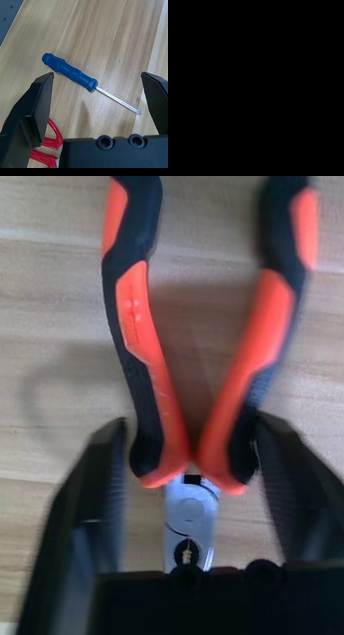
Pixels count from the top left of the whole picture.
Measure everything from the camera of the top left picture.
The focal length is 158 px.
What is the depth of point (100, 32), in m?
0.247
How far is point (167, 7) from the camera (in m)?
0.249
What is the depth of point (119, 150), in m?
0.057
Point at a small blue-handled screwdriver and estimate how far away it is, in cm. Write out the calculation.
Position in the image: (71, 71)
Edges: (42, 56), (140, 112)
Span in the image = √((140 - 42)² + (112 - 56)²) = 113 px
True span ≈ 15.6 cm
Distance = focal length · true span / span in the image = 158 · 15.6 / 113 = 21.8 cm
